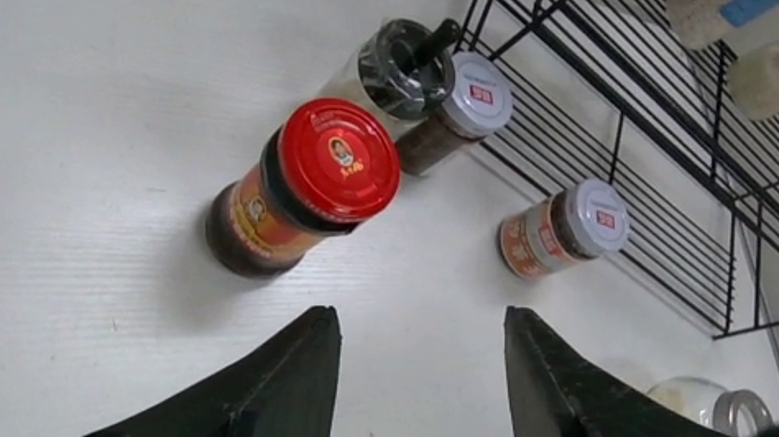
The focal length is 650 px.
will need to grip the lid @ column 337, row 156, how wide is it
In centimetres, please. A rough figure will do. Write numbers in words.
six centimetres
